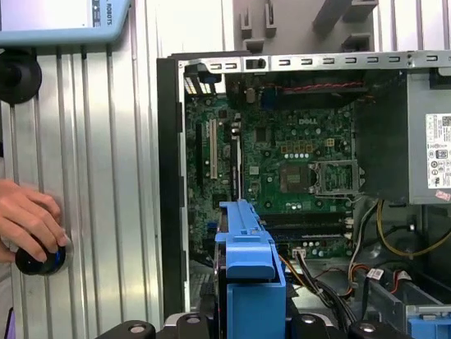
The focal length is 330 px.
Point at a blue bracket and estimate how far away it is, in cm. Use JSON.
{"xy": [255, 304], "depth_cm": 11.8}
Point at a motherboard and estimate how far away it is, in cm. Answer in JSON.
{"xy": [281, 160], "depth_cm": 47.9}
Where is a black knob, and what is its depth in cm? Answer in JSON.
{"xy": [29, 267], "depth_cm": 45.7}
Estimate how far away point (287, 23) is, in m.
0.49
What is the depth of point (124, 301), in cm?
51.0
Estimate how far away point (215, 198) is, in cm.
48.0
